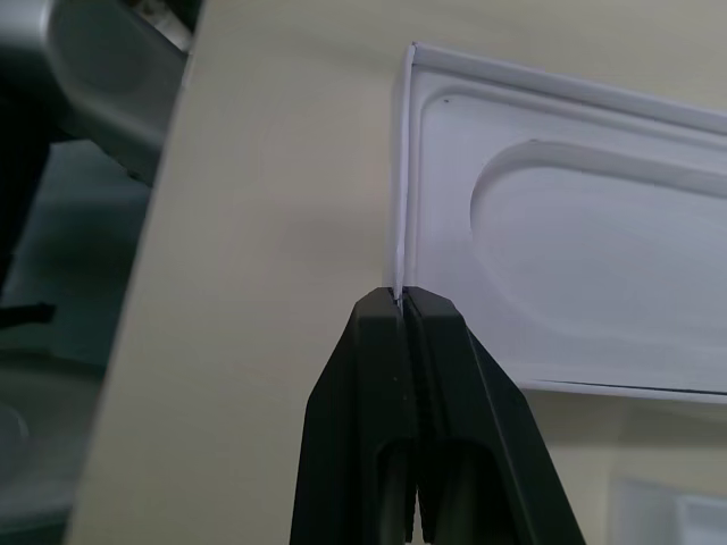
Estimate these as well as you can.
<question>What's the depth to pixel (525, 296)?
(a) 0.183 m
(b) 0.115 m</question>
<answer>(b)</answer>
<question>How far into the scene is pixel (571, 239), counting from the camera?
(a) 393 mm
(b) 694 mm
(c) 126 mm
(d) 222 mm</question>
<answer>(c)</answer>
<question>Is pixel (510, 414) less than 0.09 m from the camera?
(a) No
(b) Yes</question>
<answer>(b)</answer>
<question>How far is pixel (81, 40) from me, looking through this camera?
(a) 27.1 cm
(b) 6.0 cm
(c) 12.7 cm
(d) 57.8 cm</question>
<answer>(a)</answer>
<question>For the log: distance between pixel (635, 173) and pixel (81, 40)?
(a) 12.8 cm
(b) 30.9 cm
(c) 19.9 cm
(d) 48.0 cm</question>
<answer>(b)</answer>
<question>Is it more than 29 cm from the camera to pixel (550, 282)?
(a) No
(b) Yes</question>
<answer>(a)</answer>
